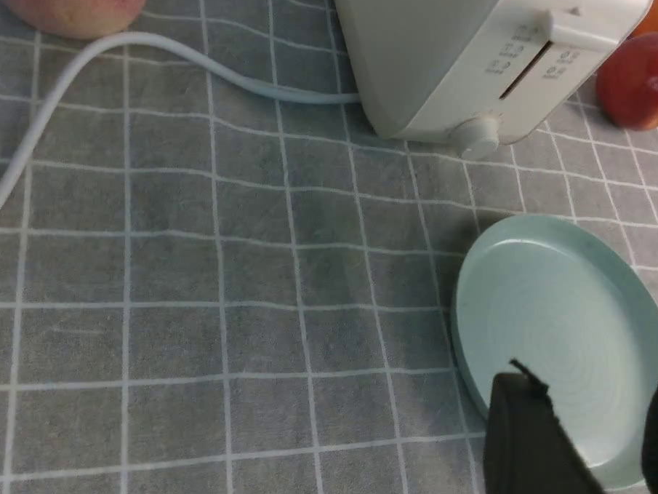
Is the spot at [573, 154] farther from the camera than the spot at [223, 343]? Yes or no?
yes
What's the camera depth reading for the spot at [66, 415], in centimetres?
29.3
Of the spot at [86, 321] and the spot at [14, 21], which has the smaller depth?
spot at [86, 321]
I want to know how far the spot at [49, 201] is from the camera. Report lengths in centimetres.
32.9
